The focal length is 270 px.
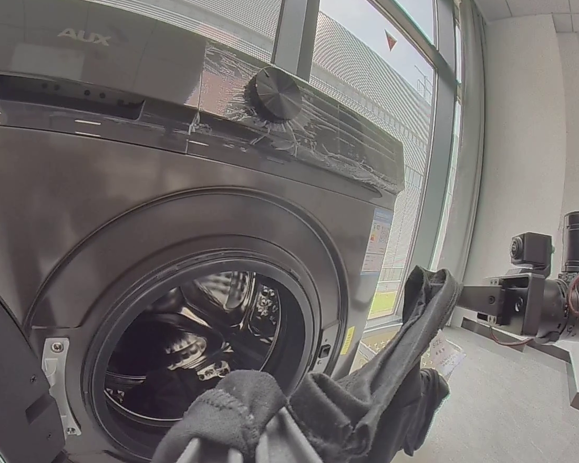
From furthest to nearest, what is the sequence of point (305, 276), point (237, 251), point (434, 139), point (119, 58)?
point (434, 139) > point (305, 276) > point (237, 251) > point (119, 58)

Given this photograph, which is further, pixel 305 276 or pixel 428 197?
pixel 428 197

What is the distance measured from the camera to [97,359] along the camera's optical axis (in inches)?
8.22

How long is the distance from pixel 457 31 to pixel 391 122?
139.5 cm

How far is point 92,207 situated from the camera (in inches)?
7.47

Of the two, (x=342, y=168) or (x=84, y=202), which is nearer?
(x=84, y=202)

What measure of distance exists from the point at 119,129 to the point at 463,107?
245.3cm

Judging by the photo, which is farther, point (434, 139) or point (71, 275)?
point (434, 139)

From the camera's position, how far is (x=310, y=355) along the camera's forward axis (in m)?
0.416

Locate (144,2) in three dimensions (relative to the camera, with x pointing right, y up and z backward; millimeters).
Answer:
(-442, 777, -671)

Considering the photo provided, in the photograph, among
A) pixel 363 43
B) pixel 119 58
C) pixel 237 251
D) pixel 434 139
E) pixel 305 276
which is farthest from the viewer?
pixel 434 139

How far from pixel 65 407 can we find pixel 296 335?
31.7 cm

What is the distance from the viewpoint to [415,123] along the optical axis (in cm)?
170.4

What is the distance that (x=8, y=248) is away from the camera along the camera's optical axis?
0.147 m

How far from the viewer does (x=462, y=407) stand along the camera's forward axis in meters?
1.083

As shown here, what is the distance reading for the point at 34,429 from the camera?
0.127 metres

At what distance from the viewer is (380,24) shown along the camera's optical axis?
4.366 ft

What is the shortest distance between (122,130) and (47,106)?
6.5cm

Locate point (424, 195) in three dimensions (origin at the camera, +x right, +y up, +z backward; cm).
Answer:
(95.8, 25.8, -188.4)

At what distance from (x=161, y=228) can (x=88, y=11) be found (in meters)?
0.212

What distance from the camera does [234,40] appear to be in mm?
895

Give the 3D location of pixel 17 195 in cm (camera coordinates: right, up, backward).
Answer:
(-20.8, 3.1, -14.8)

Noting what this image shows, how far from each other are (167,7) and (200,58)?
2.781ft
